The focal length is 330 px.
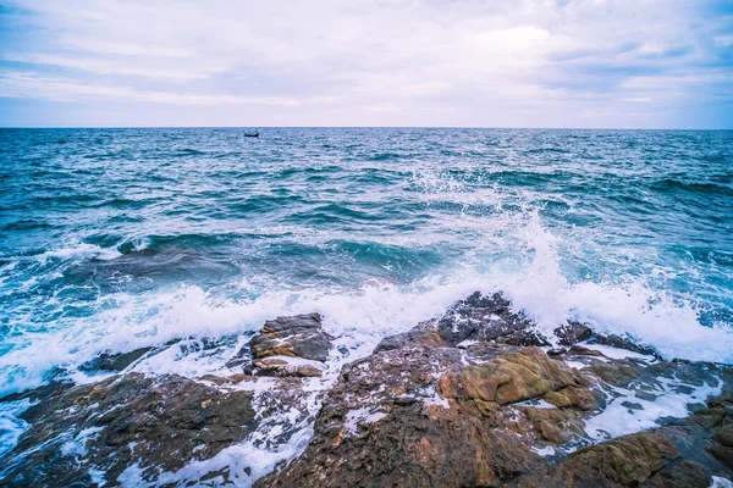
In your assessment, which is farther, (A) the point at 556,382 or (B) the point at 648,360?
(B) the point at 648,360

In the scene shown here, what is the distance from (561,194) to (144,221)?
1849 centimetres

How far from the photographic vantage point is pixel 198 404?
3.93 m

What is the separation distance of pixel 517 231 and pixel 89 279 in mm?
12465

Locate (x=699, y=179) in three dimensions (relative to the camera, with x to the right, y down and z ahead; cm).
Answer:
(1913, -369, 1922)

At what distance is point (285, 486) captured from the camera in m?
2.92

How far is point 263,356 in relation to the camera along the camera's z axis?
502 centimetres

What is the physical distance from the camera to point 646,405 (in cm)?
381

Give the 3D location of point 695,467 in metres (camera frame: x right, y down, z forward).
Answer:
(2.77, 1.89, 2.82)

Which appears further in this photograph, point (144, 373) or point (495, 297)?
point (495, 297)

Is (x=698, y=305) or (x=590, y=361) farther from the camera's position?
(x=698, y=305)

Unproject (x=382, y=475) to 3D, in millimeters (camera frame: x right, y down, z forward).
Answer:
(140, 1965, 2840)

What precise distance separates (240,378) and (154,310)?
3.46 metres

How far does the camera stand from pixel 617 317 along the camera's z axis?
592 cm

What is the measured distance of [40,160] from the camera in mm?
28750

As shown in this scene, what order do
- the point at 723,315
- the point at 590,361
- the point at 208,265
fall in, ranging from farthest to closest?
the point at 208,265 → the point at 723,315 → the point at 590,361

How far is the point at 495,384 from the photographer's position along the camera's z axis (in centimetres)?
378

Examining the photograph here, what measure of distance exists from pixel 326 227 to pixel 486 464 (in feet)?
33.2

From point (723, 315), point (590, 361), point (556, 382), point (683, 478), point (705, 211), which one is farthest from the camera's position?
point (705, 211)

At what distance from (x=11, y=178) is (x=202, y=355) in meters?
24.4

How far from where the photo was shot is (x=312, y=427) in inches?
143

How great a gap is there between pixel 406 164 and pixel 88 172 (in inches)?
880

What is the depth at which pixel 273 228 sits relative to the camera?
12227 millimetres
